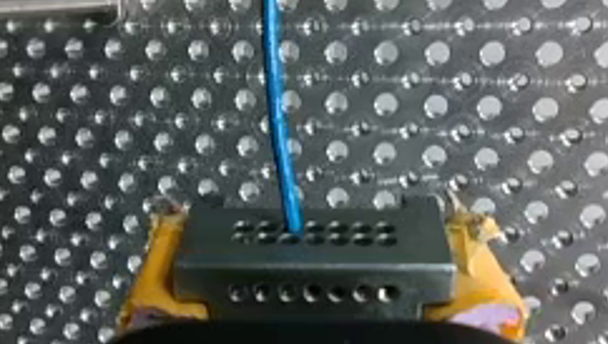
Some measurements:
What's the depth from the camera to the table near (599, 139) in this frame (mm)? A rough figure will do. 276
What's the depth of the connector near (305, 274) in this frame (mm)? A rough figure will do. 114
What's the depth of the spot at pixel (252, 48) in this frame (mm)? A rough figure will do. 312
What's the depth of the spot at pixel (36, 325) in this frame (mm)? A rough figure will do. 389
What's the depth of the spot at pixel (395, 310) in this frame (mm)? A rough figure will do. 117
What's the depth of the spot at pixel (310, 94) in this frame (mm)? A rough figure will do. 307
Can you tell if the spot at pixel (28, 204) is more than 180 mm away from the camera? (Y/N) Y.
